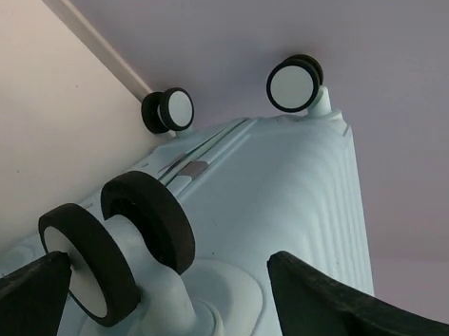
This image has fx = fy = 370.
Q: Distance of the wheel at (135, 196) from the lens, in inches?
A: 6
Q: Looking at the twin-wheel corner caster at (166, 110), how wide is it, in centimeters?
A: 5
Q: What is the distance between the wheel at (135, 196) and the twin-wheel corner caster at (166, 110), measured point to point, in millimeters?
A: 330
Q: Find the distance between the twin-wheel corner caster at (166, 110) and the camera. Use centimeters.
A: 46
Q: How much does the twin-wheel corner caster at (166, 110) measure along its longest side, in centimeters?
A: 7
